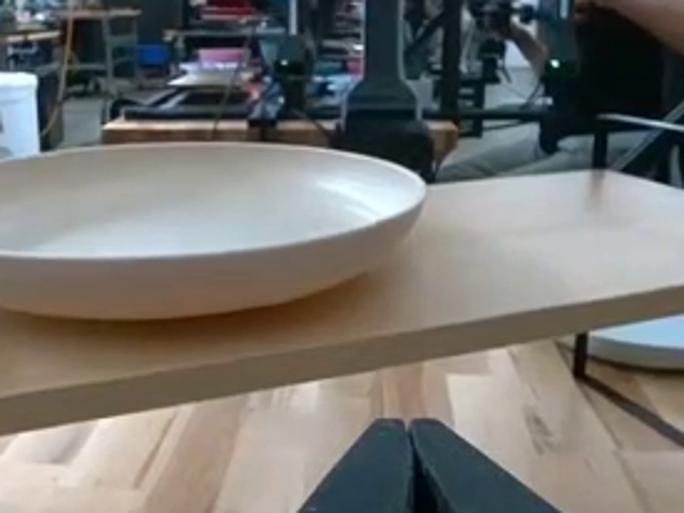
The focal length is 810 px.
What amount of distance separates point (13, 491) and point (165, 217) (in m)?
0.187

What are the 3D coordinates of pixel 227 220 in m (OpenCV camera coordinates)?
(-0.051, -0.015, 0.359)

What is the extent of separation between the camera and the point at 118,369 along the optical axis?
23.2 cm

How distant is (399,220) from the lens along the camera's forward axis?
27.9 centimetres

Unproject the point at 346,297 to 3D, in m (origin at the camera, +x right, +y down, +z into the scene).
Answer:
(0.002, 0.015, 0.294)

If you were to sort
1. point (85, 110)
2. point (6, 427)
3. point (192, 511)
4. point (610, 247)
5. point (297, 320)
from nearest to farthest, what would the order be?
point (6, 427) < point (297, 320) < point (610, 247) < point (192, 511) < point (85, 110)

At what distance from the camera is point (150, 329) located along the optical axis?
26.2 cm

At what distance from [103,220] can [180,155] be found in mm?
60

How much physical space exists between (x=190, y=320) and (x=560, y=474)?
0.271 meters

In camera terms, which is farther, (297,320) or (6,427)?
(297,320)

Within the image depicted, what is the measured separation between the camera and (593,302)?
0.292 m

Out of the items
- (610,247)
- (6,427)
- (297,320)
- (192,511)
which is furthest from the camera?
(192,511)

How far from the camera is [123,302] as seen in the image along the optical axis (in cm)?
23.7

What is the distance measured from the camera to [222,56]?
2.333m

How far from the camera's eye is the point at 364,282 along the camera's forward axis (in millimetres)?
311

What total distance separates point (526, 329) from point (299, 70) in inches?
67.04

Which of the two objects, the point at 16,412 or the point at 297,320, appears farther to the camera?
the point at 297,320

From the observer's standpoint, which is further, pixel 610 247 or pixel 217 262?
pixel 610 247

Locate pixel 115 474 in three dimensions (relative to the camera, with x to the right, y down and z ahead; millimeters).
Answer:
(-128, 123, 447)

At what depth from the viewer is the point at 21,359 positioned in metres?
0.237

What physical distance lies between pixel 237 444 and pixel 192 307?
0.253 metres

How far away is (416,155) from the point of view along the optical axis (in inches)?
28.51

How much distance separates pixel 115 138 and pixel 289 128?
0.365 m
